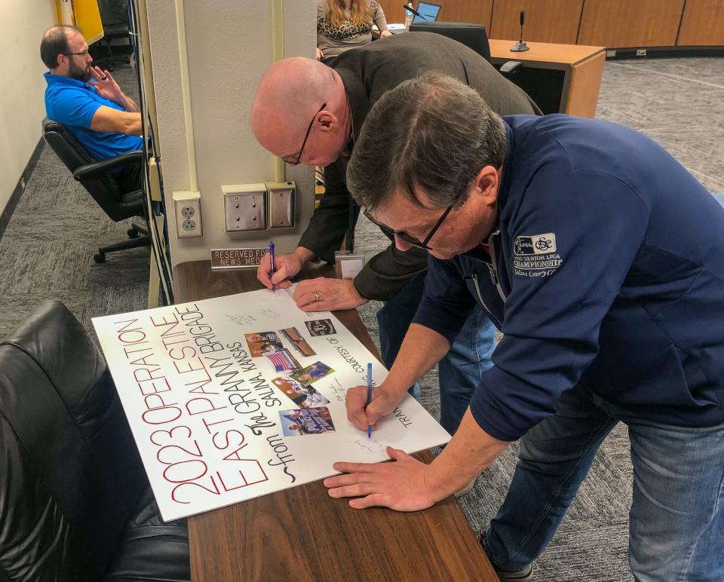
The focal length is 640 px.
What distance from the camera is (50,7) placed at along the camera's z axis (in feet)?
17.7

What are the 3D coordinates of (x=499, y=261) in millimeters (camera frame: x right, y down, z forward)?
(198, -43, 918)

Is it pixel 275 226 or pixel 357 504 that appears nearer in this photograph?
pixel 357 504

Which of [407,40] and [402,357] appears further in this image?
[407,40]

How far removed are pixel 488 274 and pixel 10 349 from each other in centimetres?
82

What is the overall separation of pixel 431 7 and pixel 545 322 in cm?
485

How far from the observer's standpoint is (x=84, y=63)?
10.2 ft

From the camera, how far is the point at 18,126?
4.10 m

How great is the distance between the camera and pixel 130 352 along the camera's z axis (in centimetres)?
120

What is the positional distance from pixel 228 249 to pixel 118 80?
566 cm

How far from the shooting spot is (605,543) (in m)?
1.77

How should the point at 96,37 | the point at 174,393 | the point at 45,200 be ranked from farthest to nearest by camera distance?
the point at 96,37, the point at 45,200, the point at 174,393

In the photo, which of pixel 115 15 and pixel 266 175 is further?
pixel 115 15

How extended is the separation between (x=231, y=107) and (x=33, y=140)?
3.70 m

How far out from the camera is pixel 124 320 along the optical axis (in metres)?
1.30

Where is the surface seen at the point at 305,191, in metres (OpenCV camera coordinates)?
(-0.14, -0.25, 1.60)

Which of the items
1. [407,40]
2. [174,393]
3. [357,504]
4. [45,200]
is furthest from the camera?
[45,200]

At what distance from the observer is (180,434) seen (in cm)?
101

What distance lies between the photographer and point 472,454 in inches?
35.4

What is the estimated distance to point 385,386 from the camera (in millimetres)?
1093

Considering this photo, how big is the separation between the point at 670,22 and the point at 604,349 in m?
8.06

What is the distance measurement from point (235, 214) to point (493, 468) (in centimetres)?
115

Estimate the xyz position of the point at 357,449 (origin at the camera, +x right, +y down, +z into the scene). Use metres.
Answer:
(-0.01, 0.25, 1.00)
